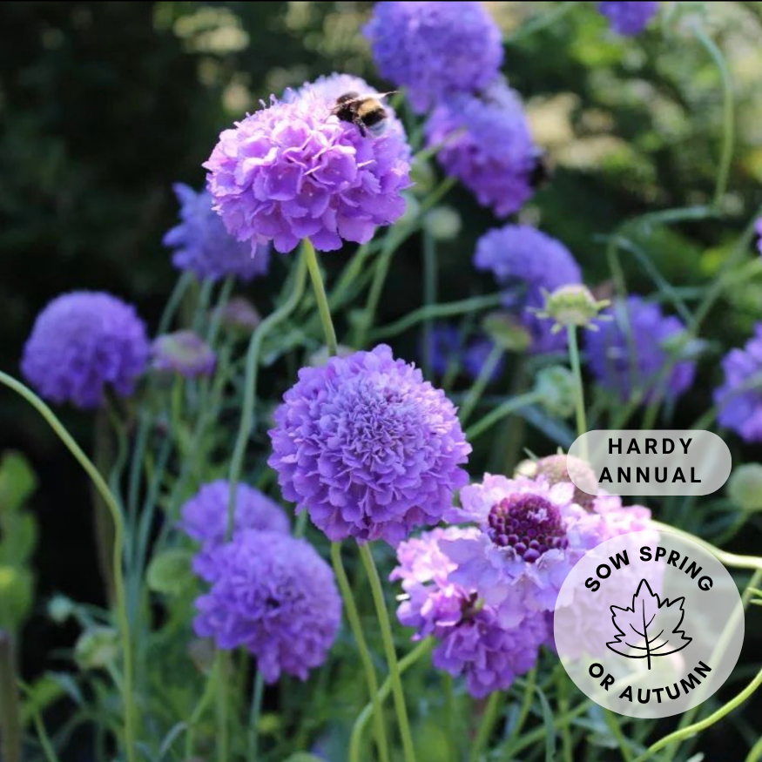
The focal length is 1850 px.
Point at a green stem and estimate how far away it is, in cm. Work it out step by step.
Location: (252, 383)
Opposite edges: (226, 535), (302, 255)
Apparent span = sqrt((302 - 226)**2 + (535 - 255)**2) = 290 px
Actual span ~ 8.8 cm
Depth = focal length * actual span / apparent span = 1850 * 8.8 / 290 = 56.1 cm
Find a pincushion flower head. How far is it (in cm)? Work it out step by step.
Location: (308, 172)
Opposite edges: (207, 183), (409, 162)
Apparent span = sqrt((409 - 207)**2 + (183 - 162)**2) = 203 px
Actual span ~ 5.0 cm
Depth = focal length * actual span / apparent span = 1850 * 5.0 / 203 = 45.6 cm
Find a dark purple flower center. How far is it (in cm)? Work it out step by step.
Location: (527, 525)
Opposite edges: (488, 515), (568, 541)
Apparent span = sqrt((568 - 488)**2 + (541 - 515)**2) = 84 px
Actual span ~ 2.1 cm
Depth = focal length * actual span / apparent span = 1850 * 2.1 / 84 = 46.2 cm
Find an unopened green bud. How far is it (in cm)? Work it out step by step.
Location: (572, 307)
Opposite edges: (537, 313), (608, 305)
Apparent span = sqrt((608 - 537)**2 + (313 - 305)**2) = 71 px
Actual span ~ 2.2 cm
Depth = focal length * actual span / apparent span = 1850 * 2.2 / 71 = 57.3 cm
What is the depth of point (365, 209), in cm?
45.8
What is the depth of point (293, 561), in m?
0.562
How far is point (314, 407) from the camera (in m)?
0.460
